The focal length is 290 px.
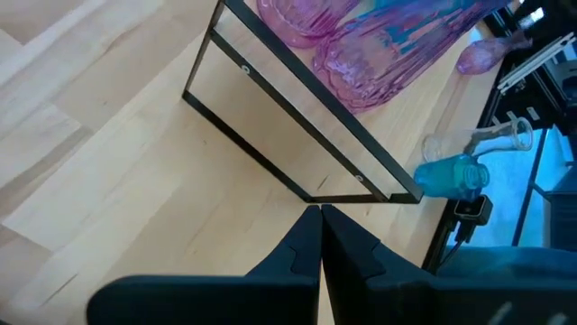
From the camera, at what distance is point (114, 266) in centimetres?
28.0

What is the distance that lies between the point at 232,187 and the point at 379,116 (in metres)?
0.26

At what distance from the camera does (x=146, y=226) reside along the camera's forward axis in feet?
0.97

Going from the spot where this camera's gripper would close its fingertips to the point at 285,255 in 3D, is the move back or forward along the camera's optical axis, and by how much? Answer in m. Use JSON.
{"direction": "back", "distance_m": 0.044}

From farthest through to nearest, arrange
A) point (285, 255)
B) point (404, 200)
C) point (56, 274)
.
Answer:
point (56, 274)
point (404, 200)
point (285, 255)

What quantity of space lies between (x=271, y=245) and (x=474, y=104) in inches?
20.16

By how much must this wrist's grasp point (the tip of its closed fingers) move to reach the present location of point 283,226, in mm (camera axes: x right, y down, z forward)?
(-20, 57, 258)

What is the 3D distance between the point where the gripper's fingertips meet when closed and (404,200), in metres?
0.15

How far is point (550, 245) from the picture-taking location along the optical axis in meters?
2.21

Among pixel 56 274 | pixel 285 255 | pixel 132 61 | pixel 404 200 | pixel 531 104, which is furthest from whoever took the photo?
pixel 531 104

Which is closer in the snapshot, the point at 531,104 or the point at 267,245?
the point at 267,245

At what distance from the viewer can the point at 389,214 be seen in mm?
452

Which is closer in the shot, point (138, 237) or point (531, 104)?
point (138, 237)

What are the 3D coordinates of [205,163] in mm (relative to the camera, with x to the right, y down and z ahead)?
(-97, -2, 330)

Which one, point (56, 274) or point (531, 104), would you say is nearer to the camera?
point (56, 274)

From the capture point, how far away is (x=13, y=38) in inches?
10.36

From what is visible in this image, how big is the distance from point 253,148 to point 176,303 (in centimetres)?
32.9

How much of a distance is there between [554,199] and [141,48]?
3.00 m

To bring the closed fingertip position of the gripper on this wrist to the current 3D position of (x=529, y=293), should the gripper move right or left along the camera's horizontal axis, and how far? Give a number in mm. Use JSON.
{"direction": "right", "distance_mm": 19}

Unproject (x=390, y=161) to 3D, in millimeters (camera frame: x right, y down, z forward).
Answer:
(73, -3, 215)

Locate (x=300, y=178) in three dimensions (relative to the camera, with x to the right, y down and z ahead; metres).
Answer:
(0.013, 0.017, 0.386)

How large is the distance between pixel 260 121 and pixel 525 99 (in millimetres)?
725

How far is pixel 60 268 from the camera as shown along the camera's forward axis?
0.26 meters

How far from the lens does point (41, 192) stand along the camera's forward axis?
260mm

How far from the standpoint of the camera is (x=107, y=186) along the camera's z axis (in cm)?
28.4

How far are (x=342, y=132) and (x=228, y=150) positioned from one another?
0.534ft

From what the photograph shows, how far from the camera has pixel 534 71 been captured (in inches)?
26.55
